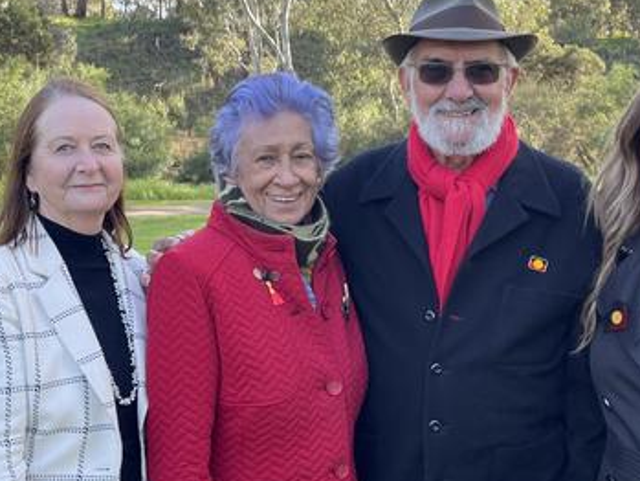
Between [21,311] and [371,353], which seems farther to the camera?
[371,353]

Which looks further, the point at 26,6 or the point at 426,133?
the point at 26,6

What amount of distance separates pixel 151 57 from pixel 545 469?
128 feet

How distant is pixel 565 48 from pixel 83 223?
30296 millimetres

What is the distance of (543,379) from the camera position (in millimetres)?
2925

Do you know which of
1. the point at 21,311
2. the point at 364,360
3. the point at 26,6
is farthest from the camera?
the point at 26,6

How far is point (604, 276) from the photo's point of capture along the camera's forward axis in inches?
113

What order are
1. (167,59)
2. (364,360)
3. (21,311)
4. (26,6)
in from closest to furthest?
(21,311), (364,360), (26,6), (167,59)

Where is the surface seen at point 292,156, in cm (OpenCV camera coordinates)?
(-8, -23, 276)

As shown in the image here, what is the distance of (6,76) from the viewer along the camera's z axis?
28800 mm

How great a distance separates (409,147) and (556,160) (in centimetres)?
46

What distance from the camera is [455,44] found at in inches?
123

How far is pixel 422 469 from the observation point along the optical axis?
2.93 metres

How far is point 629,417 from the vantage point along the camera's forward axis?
8.73ft

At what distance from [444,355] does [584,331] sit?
1.34 ft

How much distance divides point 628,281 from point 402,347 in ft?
2.11

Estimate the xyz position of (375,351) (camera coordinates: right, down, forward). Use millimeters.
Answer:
(163, 331, 2972)

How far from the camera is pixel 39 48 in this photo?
32.9 meters

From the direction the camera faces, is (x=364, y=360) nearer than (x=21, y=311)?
No

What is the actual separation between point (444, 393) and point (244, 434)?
0.60 m

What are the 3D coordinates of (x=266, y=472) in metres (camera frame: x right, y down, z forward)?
(-0.14, 0.63, 2.67)

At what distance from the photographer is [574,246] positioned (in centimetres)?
301

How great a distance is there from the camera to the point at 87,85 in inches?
112
